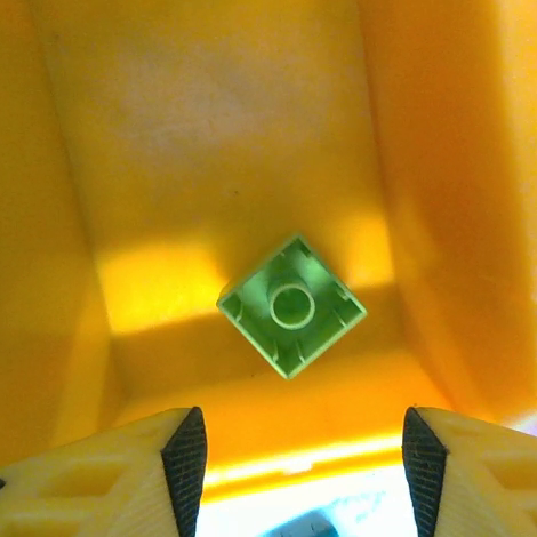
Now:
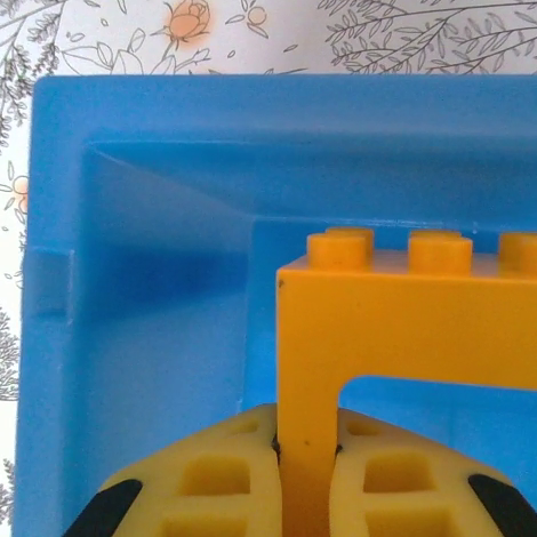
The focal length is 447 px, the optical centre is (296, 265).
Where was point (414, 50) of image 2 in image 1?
out of view
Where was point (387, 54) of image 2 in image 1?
out of view
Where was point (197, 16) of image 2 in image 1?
out of view
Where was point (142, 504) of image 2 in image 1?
on the gripper
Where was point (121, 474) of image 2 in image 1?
on the gripper
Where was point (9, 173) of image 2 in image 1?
out of view
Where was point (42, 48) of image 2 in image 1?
out of view
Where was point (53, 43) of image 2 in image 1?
out of view
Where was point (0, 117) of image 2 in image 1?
out of view
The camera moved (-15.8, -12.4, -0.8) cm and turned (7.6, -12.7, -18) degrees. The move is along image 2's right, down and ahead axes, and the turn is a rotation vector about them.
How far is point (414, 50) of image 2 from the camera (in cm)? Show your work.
Match in image 1: out of view, so can't triangulate
Depth by eye ≈ 17.5 cm
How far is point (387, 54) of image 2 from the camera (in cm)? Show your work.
Match in image 1: out of view, so can't triangulate
Depth by eye ≈ 17.7 cm
